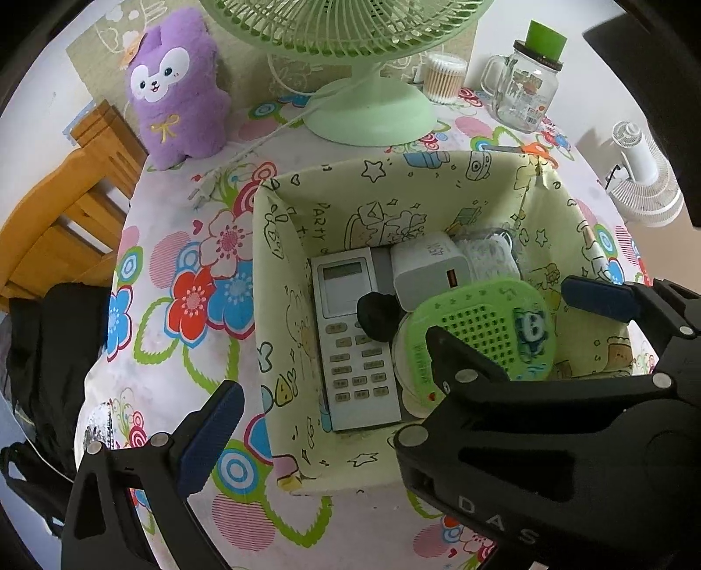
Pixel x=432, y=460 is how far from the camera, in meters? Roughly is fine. Its depth is about 0.05 meters.
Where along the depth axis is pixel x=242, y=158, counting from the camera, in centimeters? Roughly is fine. It's 27 centimeters away.
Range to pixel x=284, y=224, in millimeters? Roughly 143 millimeters.
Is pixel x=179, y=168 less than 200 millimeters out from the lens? No
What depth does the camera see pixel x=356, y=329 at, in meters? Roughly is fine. Close to 0.17 meters.
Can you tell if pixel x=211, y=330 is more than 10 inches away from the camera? No
